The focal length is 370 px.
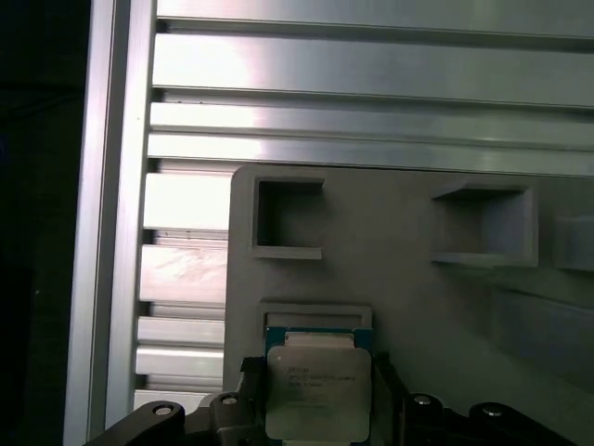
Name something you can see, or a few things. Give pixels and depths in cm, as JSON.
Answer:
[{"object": "cpu", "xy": [316, 385], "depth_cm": 14.8}]

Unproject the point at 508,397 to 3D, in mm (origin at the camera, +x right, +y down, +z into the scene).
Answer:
(113, 90, 194)

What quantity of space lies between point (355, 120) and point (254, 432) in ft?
0.544

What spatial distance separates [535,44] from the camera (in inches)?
8.16

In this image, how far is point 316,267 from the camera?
7.72 inches

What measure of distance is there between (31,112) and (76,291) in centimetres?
107.9

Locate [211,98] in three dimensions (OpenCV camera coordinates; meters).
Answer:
(-0.048, -0.073, 0.208)

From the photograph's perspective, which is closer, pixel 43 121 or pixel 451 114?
pixel 451 114

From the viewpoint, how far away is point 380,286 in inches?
7.70

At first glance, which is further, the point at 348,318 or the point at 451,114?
the point at 451,114

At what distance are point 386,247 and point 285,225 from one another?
5.5 centimetres

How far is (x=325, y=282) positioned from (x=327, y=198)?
45 millimetres

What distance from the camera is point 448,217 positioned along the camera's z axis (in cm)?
19.7

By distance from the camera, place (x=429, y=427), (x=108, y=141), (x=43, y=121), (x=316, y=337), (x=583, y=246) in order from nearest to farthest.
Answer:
(x=429, y=427)
(x=316, y=337)
(x=583, y=246)
(x=108, y=141)
(x=43, y=121)

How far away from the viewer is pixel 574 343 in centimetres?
13.9

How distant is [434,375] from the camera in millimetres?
194

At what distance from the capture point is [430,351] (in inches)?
7.65

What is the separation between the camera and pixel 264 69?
207 millimetres
